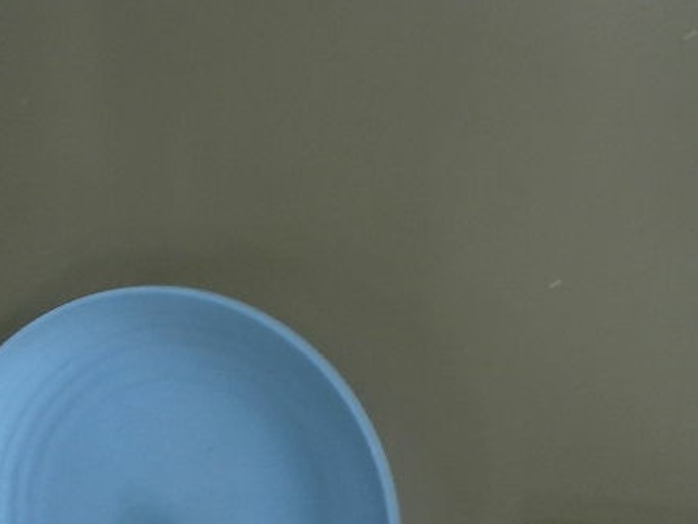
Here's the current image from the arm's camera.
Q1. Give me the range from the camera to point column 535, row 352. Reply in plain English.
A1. Estimated at 33.0 cm.

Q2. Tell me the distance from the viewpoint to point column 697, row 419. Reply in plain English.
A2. The depth is 32.0 cm.

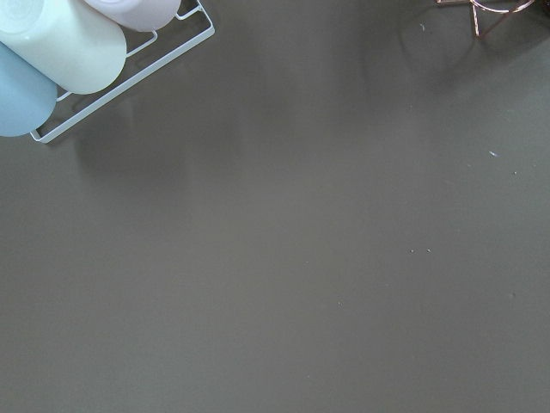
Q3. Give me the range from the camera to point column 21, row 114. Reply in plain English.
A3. Estimated at 33.0 cm.

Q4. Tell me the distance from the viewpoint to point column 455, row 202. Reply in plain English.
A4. The depth is 42.5 cm.

